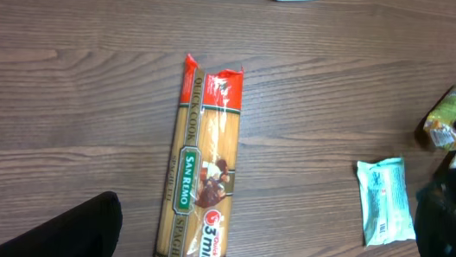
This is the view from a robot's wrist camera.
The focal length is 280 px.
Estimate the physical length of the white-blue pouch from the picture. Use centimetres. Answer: 12.2 centimetres.
